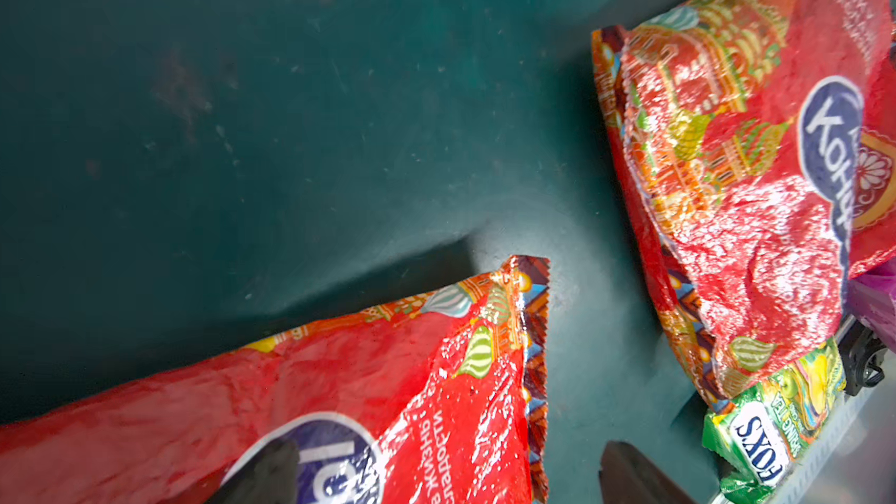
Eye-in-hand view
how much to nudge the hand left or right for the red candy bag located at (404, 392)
Left: 16 millimeters
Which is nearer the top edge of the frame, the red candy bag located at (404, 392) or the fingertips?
The red candy bag located at (404, 392)
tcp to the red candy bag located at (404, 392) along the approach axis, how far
28 millimeters
